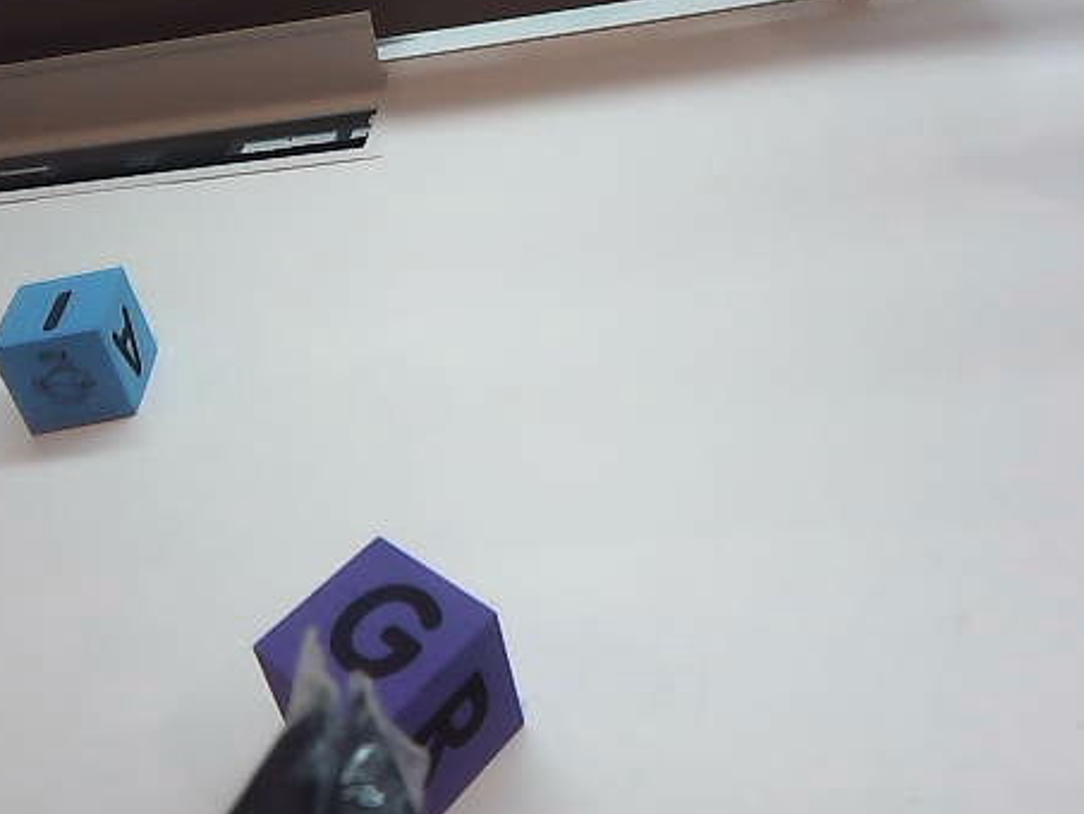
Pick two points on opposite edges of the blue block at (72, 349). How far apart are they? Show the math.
True size ≈ 6.9 cm
Opposite edges: (58, 277), (87, 423)
Size in the image = √((87 − 58)² + (423 − 277)²) = 149 px
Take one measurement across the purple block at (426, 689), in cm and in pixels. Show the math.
True size ≈ 7.1 cm
Opposite edges: (308, 599), (500, 746)
Size in the image = √((500 − 308)² + (746 − 599)²) = 242 px
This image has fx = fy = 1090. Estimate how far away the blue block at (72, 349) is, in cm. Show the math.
Distance from the camera = focal length × true size / size in the image = 1090 × 6.9 / 149 = 50.5 cm
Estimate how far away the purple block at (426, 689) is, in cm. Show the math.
Distance from the camera = focal length × true size / size in the image = 1090 × 7.1 / 242 = 32.0 cm
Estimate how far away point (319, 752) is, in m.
0.087
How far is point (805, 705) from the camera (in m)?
0.318
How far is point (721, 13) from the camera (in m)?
0.760
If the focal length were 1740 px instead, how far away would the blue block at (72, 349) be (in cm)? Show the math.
Distance from the camera = focal length × true size / size in the image = 1740 × 6.9 / 149 = 80.6 cm
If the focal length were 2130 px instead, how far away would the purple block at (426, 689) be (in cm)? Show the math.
Distance from the camera = focal length × true size / size in the image = 2130 × 7.1 / 242 = 62.5 cm
